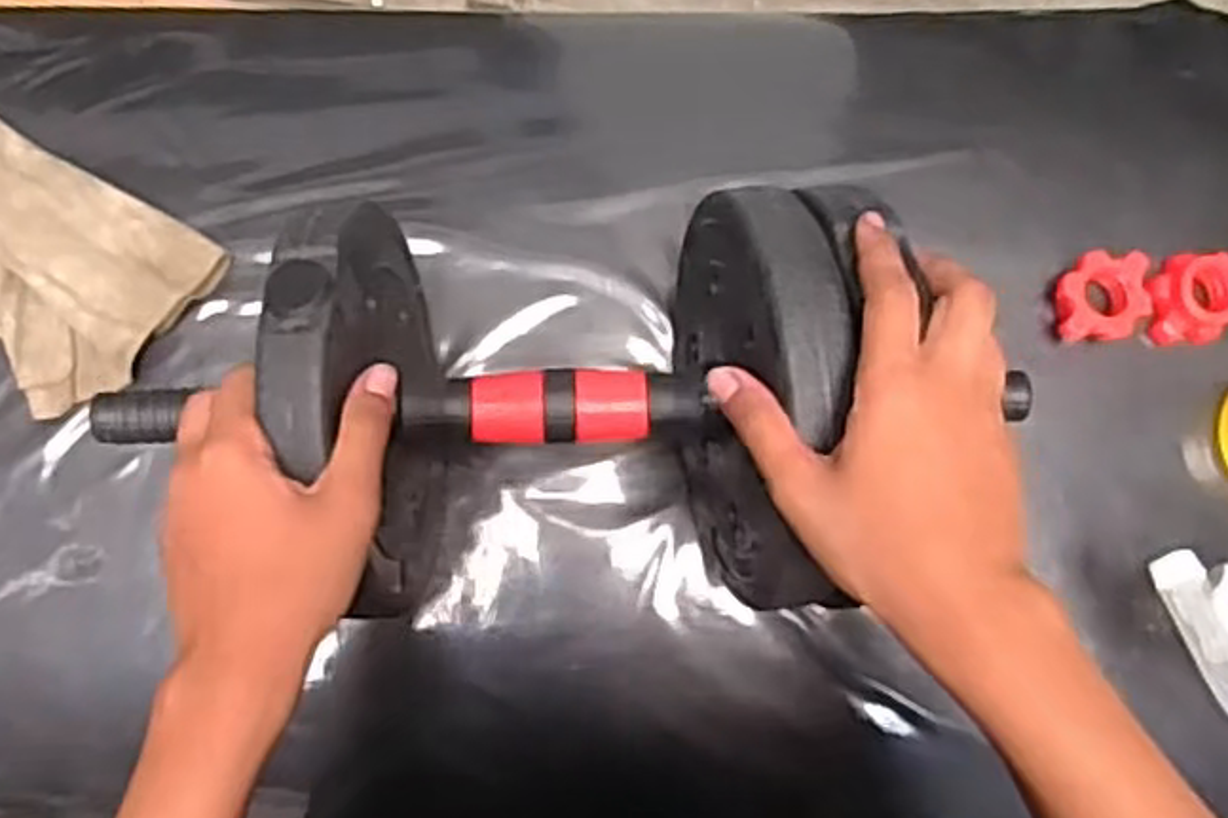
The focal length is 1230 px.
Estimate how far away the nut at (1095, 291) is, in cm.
59.3
